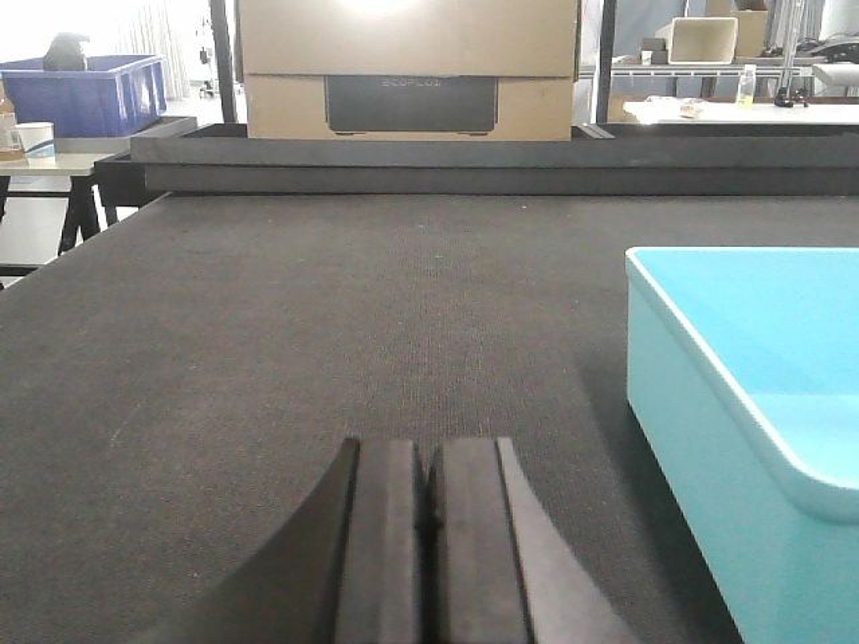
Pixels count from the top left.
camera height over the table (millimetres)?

about 231 mm

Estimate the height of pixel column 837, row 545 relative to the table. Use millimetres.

about 75 mm

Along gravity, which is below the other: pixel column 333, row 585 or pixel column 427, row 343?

pixel column 427, row 343

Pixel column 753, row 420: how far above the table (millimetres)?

about 100 mm

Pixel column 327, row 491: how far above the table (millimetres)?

about 171 mm

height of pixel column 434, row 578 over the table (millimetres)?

about 171 mm

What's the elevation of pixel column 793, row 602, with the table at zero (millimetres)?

about 47 mm

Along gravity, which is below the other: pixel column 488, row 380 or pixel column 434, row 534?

pixel column 488, row 380

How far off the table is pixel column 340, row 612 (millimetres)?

about 174 mm

